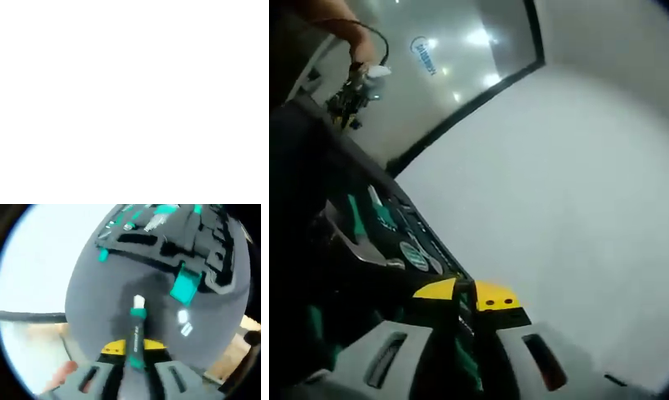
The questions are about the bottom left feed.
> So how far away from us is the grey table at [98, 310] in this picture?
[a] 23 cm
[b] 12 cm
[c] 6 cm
a
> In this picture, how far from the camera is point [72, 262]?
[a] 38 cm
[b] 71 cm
a
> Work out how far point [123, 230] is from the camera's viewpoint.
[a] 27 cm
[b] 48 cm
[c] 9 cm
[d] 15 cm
d
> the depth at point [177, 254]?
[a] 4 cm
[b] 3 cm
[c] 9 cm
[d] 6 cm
c
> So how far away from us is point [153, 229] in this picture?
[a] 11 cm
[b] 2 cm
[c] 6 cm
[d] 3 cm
a
